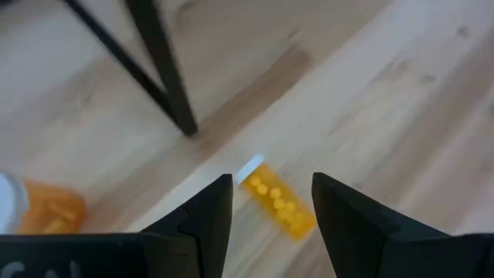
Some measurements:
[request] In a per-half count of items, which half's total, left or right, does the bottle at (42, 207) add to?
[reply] left
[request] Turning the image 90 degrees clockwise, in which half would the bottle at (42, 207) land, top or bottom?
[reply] top
